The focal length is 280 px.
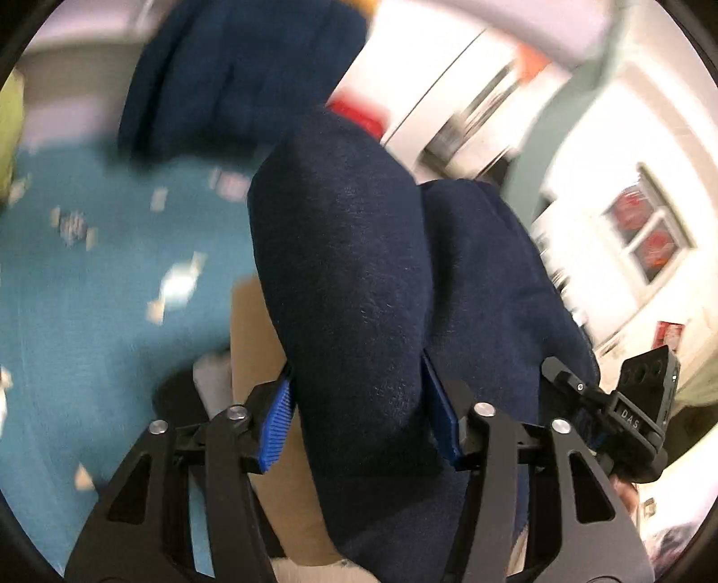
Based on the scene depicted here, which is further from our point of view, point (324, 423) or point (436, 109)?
point (436, 109)

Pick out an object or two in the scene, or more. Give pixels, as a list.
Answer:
- teal bed cover (81, 292)
- dark navy jeans (355, 278)

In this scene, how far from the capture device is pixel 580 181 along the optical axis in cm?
141.5

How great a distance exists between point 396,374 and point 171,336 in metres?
0.471

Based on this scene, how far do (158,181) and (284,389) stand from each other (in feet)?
2.627

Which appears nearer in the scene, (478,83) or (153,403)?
(153,403)

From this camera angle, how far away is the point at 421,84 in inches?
50.84

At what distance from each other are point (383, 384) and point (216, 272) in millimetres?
559

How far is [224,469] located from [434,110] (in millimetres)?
1885

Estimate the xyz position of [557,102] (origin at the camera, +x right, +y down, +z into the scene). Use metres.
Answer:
(0.488, -0.460, 0.420)

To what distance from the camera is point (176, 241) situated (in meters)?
0.520

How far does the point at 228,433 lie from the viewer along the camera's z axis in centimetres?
6.4

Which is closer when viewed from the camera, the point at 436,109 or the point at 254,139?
the point at 254,139

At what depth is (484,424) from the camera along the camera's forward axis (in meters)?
0.068

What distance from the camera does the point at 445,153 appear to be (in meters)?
1.771

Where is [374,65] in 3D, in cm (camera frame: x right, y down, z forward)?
(7.2, -109.6, 101.4)

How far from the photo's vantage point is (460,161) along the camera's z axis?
1.929 meters

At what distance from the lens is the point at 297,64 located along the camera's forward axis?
1.665 ft
